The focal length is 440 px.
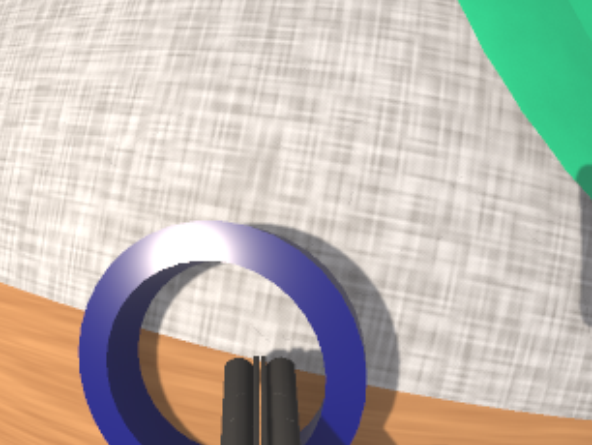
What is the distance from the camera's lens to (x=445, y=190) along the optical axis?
14.8 centimetres

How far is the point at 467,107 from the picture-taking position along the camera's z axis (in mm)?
149

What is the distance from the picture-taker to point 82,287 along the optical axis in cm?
16.5

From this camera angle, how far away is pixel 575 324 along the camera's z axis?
0.137 meters

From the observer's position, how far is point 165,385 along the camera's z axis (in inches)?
6.19

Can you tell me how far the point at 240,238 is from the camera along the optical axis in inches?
5.20

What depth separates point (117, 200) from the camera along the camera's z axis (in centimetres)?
16.5

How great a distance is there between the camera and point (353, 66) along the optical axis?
0.156 m

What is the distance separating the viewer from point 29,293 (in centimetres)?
17.0
